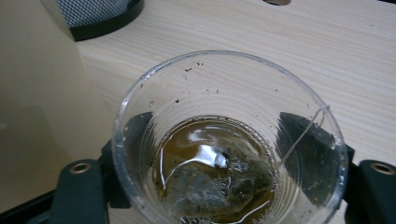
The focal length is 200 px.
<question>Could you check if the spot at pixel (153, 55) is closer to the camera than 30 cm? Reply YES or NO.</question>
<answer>YES</answer>
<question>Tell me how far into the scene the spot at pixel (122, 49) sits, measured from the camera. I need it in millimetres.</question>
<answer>232 mm, roughly.</answer>
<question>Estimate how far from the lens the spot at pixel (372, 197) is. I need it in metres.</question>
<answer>Around 0.054 m.</answer>
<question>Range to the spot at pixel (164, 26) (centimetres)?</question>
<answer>The spot at pixel (164, 26) sits about 26.4 cm away.</answer>
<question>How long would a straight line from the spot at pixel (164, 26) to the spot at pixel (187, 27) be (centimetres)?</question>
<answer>Straight line: 3.2 cm.</answer>
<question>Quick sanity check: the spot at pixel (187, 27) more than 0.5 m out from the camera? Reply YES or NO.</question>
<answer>NO</answer>
